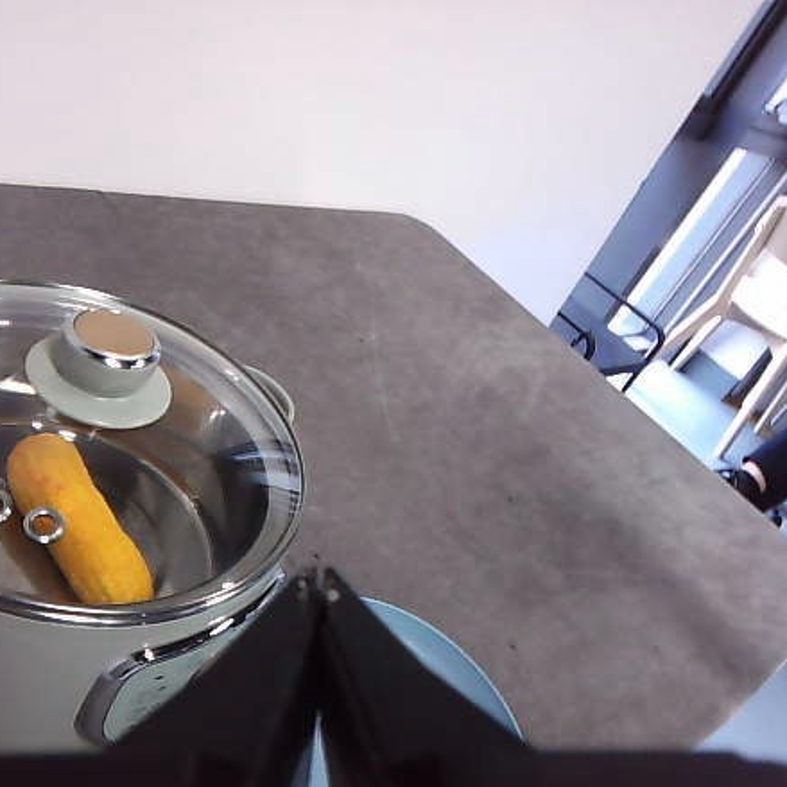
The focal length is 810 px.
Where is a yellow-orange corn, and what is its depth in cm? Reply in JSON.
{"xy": [79, 520], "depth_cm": 43.1}
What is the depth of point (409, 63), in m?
1.04
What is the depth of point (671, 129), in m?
1.54
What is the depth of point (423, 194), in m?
1.24
